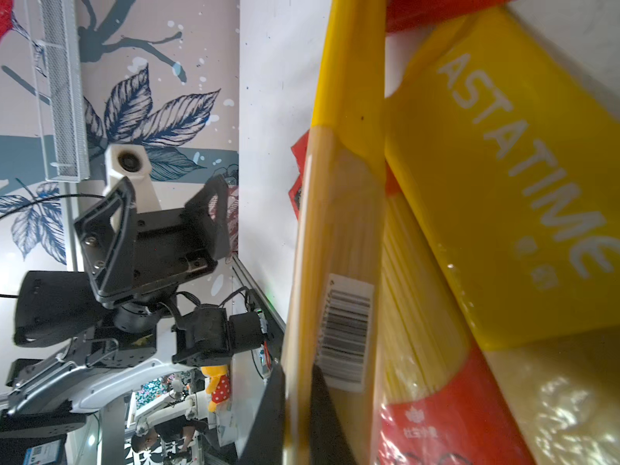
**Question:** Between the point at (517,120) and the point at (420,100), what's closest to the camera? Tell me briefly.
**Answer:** Going with the point at (517,120).

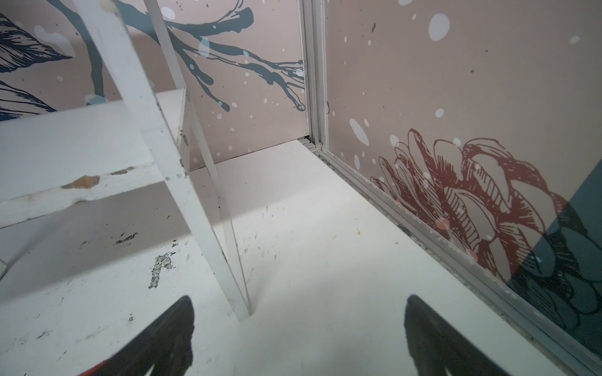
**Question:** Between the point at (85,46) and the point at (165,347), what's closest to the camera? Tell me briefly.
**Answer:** Going with the point at (165,347).

